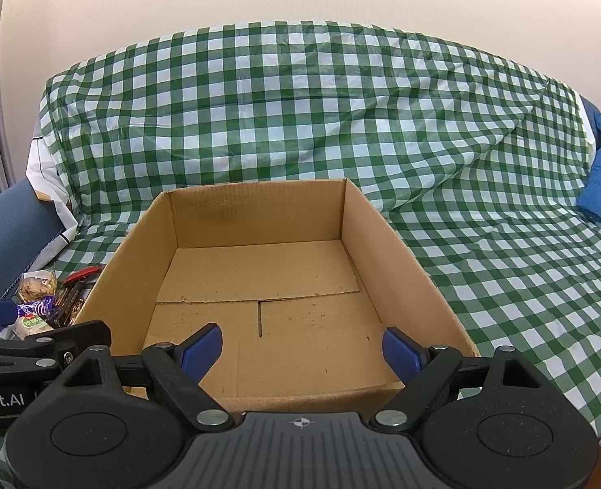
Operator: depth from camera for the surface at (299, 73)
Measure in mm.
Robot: 593mm.
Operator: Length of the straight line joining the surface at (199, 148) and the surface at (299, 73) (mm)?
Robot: 272mm.
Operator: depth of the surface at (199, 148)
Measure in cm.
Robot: 59.6cm.
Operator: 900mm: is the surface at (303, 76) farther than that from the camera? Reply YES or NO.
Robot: NO.
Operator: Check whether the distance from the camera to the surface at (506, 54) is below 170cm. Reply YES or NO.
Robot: YES.
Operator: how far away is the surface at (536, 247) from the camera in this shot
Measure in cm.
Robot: 51.6cm.
